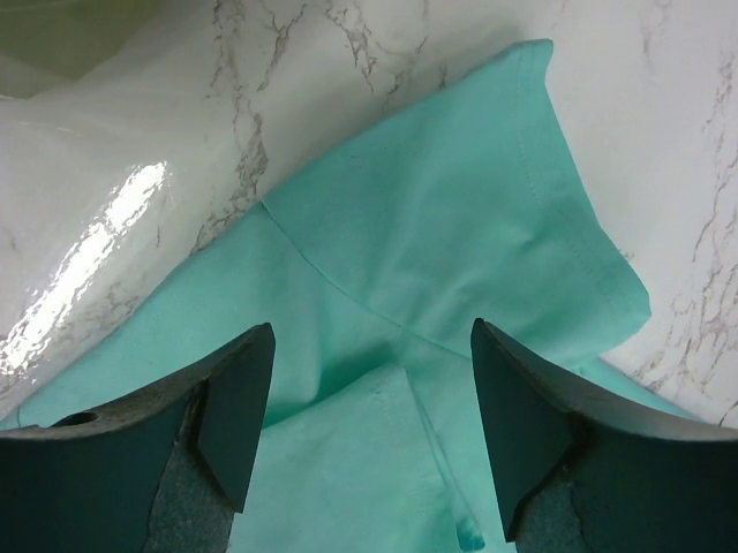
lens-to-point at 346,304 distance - 20.3 centimetres
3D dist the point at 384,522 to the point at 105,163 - 21.6 centimetres
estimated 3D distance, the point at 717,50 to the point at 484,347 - 22.5 centimetres
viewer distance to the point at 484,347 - 13.2 centimetres
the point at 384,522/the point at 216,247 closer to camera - the point at 216,247
